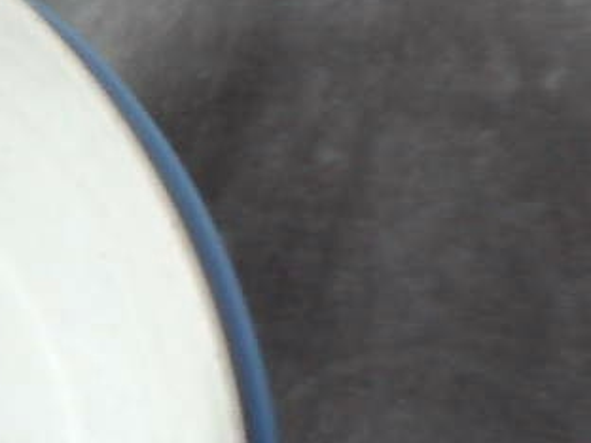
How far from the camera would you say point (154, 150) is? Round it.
Roughly 0.12 m.
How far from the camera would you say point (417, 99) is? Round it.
Roughly 0.27 m.
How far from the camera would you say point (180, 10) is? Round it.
Roughly 0.32 m.
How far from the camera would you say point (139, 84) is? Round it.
Roughly 0.32 m.
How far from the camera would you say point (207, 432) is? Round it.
Roughly 0.14 m.
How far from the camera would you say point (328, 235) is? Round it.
Roughly 0.26 m.
